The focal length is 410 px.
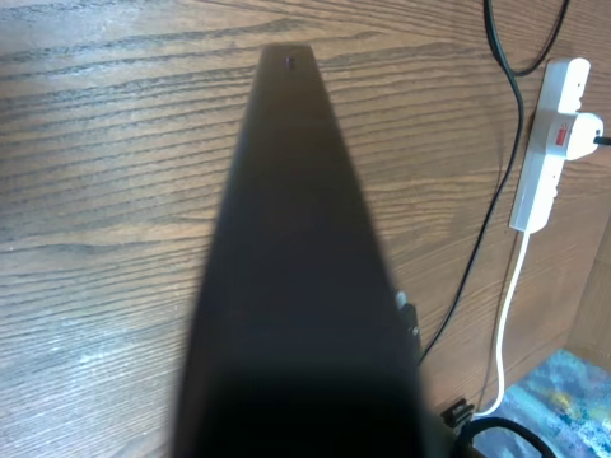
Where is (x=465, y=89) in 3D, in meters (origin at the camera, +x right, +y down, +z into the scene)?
(0.151, -0.132, 0.395)

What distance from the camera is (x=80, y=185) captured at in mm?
215

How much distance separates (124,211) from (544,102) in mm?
470

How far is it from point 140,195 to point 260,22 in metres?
0.126

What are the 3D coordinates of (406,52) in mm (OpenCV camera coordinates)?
(81, -141, 332)

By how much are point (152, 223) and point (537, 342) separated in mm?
781

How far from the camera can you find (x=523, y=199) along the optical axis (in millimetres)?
522

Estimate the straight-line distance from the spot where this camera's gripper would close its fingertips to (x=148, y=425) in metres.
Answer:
0.251

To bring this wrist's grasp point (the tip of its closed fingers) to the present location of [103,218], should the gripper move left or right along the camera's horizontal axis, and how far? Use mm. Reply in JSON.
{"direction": "left", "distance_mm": 109}

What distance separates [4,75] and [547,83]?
51.1 cm

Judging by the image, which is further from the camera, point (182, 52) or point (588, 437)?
point (588, 437)

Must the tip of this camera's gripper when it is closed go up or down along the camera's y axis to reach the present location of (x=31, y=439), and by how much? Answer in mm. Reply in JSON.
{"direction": "down", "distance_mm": 94}

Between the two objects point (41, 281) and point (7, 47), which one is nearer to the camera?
point (7, 47)

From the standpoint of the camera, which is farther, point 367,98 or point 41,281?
point 367,98

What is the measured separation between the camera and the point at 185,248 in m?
0.266

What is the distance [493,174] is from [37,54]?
0.448 metres

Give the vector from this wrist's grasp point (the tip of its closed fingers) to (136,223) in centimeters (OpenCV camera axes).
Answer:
(-9.6, -3.7, 14.6)

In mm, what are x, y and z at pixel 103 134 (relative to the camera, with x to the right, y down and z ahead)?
(-107, -50, 214)

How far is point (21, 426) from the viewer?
0.773ft

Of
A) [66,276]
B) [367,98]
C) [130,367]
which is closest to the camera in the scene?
[66,276]

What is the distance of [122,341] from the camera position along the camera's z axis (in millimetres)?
259

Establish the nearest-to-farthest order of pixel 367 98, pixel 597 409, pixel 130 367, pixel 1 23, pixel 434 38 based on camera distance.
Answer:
pixel 1 23 < pixel 130 367 < pixel 367 98 < pixel 434 38 < pixel 597 409

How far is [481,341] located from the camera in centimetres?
61.6

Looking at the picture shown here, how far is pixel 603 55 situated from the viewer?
0.559 meters

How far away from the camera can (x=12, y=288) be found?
0.690 ft

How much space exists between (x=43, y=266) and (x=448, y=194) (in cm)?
36.6

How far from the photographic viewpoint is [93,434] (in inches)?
10.52
